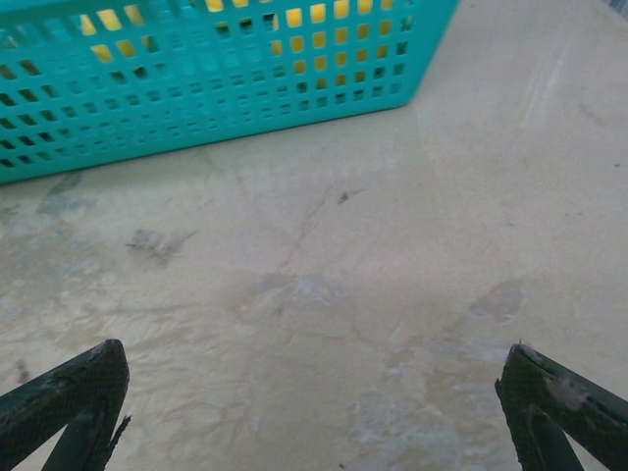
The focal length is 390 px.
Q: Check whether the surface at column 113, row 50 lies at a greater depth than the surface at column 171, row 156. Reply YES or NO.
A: NO.
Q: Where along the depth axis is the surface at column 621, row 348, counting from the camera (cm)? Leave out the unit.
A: 14.3
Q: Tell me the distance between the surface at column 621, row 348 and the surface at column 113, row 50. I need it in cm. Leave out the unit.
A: 23.5
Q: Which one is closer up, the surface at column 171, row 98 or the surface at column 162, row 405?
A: surface at column 162, row 405
